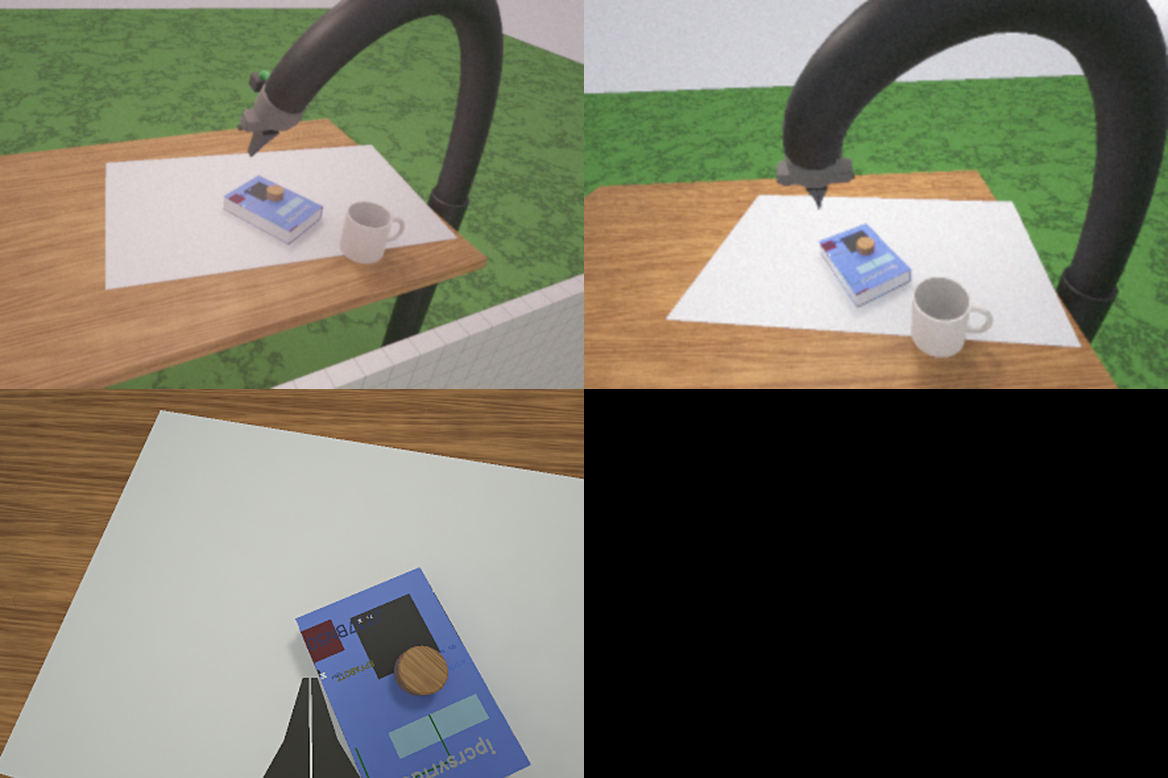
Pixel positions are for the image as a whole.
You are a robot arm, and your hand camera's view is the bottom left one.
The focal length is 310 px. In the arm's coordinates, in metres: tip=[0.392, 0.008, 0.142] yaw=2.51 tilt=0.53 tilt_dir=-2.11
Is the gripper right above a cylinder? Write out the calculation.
Cylinder: at (421, 672)
Where the gripper would land: (319, 701)
Error right in the image ≈ 0.077 m
Error up in the image ≈ 0.019 m
Image right, in the arm's axes = (cos(yaw), sin(yaw)) = (cos(2.51), sin(2.51)) = (-0.807, 0.590)
Image up, in the arm's axes = (-sin(yaw), cos(yaw)) = (-0.590, -0.807)
Move = error right × image right + error up × image up = 0.077 × (-0.807, 0.590) + 0.019 × (-0.590, -0.807) = (-0.073, 0.030) m
New position = tip + move = (0.392, 0.008) + (-0.073, 0.030) = (0.319, 0.038) m
Distance to move = √((-0.073)² + 0.030²) = 0.079 m
Lined up (within 0.02 m)? 0.079 ≥ 0.02, so no
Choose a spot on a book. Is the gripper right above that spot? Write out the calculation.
Book: at (396, 724)
Where the gripper would land: (319, 701)
Error right in the image ≈ 0.061 m
Error up in the image ≈ -0.019 m
Image right, in the arm's axes = (cos(yaw), sin(yaw)) = (cos(2.51), sin(2.51)) = (-0.807, 0.590)
Image up, in the arm's axes = (-sin(yaw), cos(yaw)) = (-0.590, -0.807)
Move = error right × image right + error up × image up = 0.061 × (-0.807, 0.590) + (-0.019) × (-0.590, -0.807) = (-0.038, 0.051) m
New position = tip + move = (0.392, 0.008) + (-0.038, 0.051) = (0.354, 0.059) m
Distance to move = √((-0.038)² + 0.051²) = 0.064 m
Lined up (within 0.02 m)? 0.064 ≥ 0.02, so no
